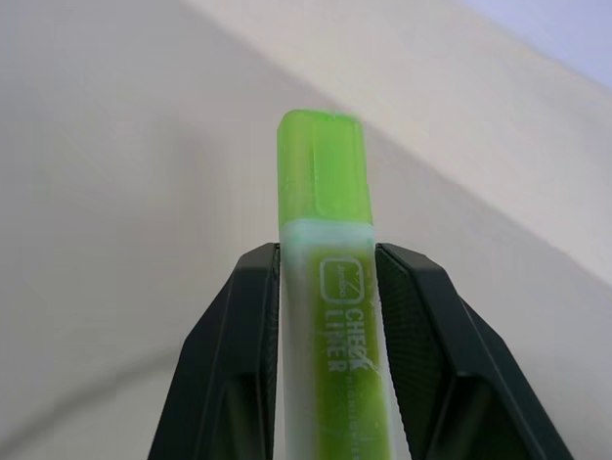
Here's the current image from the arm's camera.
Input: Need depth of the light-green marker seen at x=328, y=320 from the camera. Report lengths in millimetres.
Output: 88 millimetres from the camera.
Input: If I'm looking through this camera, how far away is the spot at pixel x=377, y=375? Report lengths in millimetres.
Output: Depth: 85 millimetres.
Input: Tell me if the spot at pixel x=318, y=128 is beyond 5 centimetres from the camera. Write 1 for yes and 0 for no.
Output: 1
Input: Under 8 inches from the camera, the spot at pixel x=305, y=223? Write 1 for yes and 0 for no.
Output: 1
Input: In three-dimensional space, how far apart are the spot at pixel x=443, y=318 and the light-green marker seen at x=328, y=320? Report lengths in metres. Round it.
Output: Just about 0.03 metres.
